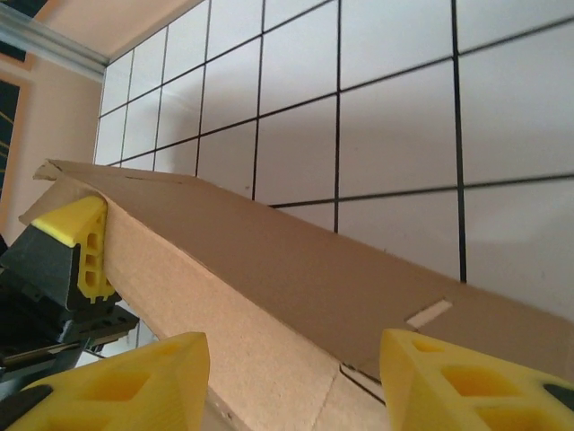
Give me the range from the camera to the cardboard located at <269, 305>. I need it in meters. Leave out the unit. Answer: 0.139
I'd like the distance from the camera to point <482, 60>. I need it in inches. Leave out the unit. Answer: 9.8
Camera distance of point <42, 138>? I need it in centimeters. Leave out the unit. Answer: 62.6
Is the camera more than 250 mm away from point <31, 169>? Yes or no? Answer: Yes.
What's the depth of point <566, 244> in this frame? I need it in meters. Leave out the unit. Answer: 0.206
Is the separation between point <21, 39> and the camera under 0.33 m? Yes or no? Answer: No.
